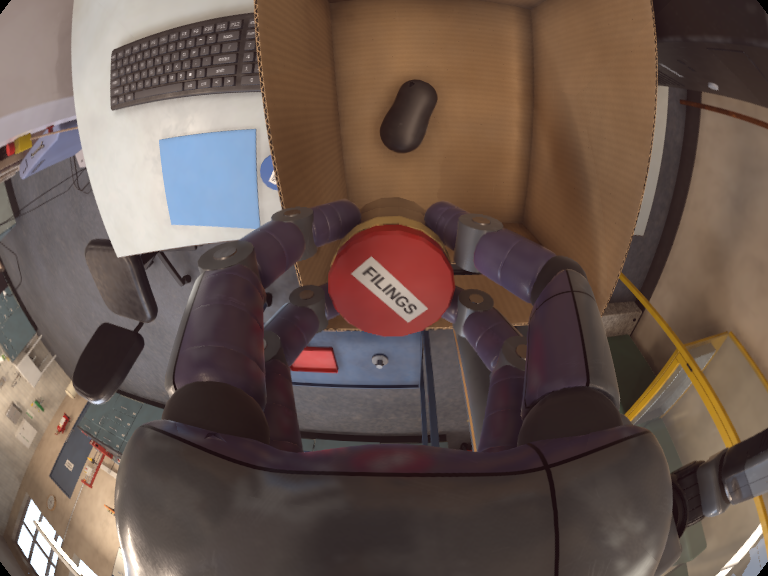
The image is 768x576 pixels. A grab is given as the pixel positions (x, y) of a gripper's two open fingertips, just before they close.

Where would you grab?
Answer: [[383, 105], [434, 129]]

